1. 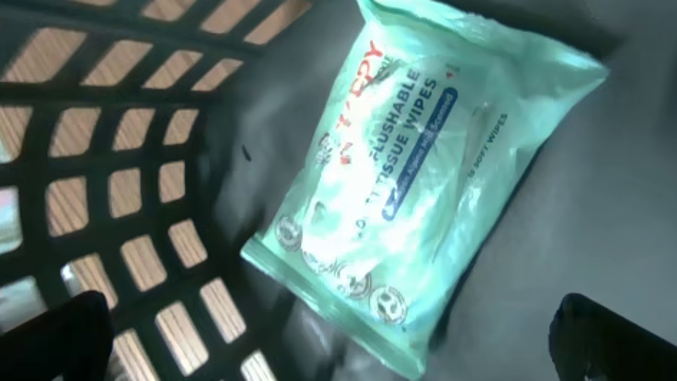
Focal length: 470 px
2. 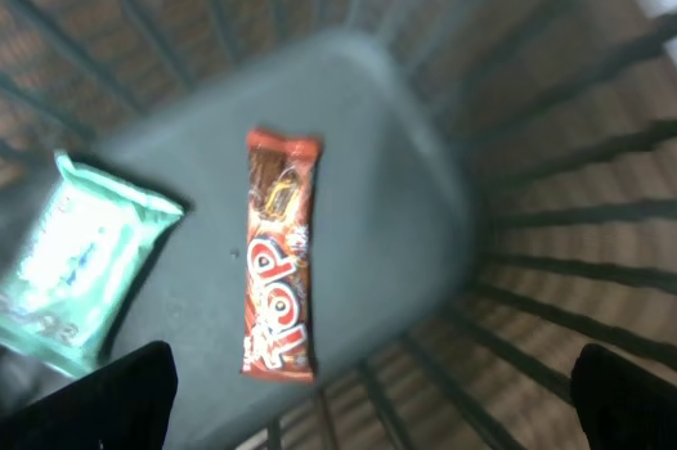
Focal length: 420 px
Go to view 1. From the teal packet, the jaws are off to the left as seen in the photo.
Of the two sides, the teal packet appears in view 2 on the left.
